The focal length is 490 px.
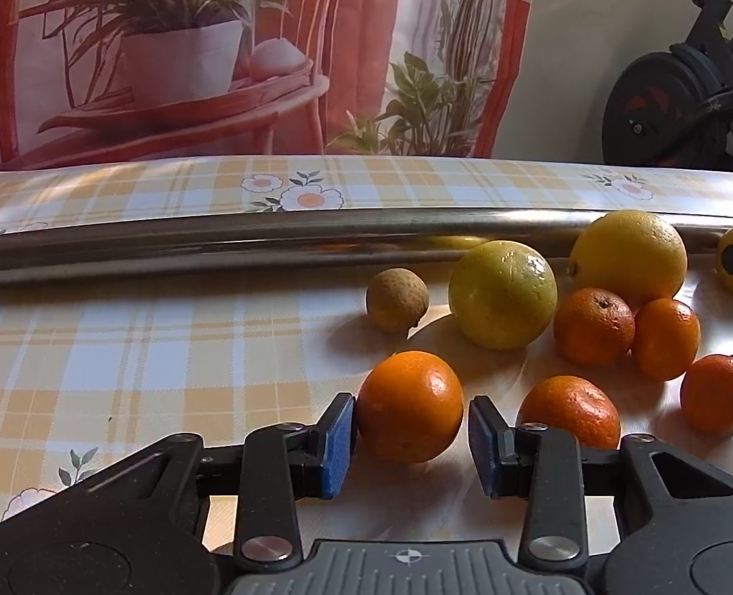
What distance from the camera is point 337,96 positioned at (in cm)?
64.7

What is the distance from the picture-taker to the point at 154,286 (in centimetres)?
22.0

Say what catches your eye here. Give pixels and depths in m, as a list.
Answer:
- orange [410, 405]: 0.147 m

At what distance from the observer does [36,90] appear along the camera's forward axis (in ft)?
1.16

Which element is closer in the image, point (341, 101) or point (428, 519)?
point (428, 519)

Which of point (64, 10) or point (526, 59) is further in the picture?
point (526, 59)

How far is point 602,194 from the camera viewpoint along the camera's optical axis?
34.8cm

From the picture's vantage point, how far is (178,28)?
1.373 ft

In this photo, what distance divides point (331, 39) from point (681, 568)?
65.4 cm

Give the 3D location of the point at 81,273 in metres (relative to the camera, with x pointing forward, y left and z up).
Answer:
(0.208, 0.139, 0.011)

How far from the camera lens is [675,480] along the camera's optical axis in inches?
2.93

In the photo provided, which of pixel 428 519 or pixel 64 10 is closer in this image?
pixel 428 519

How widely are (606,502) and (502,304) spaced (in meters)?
0.09

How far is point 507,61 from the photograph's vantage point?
0.85 meters

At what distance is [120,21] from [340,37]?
0.30 meters

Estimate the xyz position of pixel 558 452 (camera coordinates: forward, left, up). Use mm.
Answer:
(88, -38, -31)

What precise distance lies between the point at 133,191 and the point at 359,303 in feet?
0.59

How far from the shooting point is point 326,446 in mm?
105
